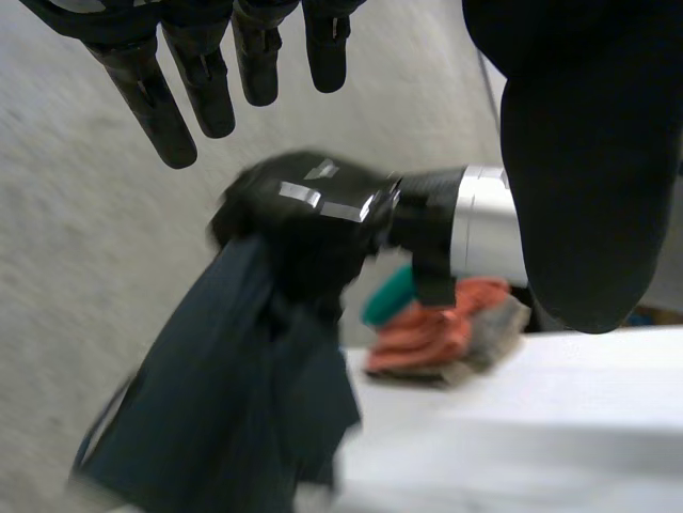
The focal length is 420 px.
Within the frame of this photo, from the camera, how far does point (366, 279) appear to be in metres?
1.202

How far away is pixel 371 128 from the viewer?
54.10 inches

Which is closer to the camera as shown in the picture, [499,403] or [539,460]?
[539,460]

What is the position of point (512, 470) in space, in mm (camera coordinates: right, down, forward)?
(173, 214, 422)

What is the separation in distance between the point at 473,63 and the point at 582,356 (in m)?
2.287

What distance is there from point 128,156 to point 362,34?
103.6cm

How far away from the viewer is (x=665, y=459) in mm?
377

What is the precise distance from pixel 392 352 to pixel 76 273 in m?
0.500

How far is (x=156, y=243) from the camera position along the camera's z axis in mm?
725

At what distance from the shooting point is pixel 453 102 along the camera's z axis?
6.685ft

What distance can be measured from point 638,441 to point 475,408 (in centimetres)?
18.6

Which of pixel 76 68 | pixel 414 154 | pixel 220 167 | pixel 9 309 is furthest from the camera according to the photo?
pixel 414 154

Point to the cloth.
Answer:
(236, 397)

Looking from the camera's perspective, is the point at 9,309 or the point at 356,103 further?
the point at 356,103

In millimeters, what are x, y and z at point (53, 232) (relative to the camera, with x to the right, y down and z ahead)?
(-419, -40, 603)

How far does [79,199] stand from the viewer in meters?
0.638

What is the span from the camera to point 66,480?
56.4cm

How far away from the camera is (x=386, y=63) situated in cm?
154.8
